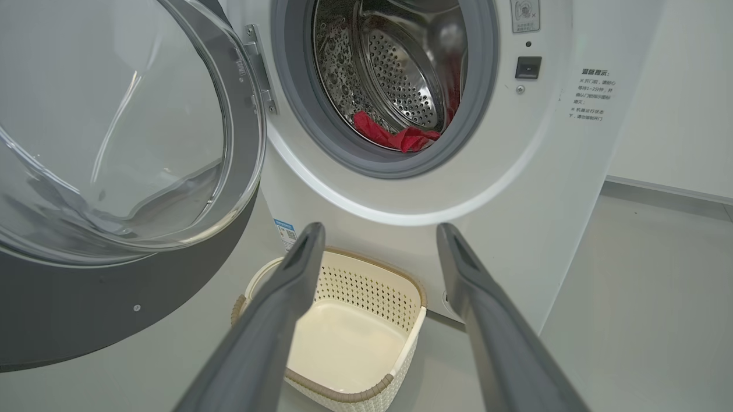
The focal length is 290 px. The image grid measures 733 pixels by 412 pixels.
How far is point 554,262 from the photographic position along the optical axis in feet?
1.106

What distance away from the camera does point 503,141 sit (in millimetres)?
309

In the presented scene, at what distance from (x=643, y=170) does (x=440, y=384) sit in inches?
29.15

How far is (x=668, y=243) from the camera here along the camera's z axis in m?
0.618

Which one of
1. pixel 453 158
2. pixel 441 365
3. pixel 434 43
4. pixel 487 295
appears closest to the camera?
pixel 487 295

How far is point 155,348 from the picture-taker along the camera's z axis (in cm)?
53.5

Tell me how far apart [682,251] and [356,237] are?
2.348 feet

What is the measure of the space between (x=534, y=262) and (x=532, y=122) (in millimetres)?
172

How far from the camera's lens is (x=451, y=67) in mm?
603

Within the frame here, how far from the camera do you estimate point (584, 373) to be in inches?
16.69

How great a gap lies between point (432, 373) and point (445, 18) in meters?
0.634

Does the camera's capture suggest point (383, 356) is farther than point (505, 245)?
Yes

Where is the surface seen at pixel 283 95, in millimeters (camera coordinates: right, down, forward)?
(-127, -170, 440)

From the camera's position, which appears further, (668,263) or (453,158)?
(668,263)

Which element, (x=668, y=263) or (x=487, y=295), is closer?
(x=487, y=295)

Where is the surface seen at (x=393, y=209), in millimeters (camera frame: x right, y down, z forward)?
(41, 6, 449)

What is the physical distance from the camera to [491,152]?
1.060 feet

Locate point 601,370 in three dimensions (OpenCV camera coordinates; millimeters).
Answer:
(359, 253, 424)

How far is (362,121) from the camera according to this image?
0.484 m

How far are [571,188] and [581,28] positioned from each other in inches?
5.66

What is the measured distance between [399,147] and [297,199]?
0.220m

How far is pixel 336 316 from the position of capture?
1.799ft

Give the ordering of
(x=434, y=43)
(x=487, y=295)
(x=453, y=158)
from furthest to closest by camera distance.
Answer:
(x=434, y=43), (x=453, y=158), (x=487, y=295)
